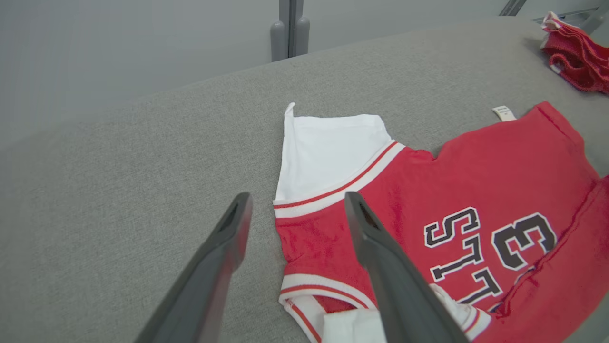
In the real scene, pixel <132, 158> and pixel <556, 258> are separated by forty-six centimetres, point to point.
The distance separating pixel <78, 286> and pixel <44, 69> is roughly fifty-two centimetres.
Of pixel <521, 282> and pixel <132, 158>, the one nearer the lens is pixel <521, 282>.
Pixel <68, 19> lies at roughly forty centimetres from the camera.
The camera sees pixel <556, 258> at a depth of twenty-two centimetres.
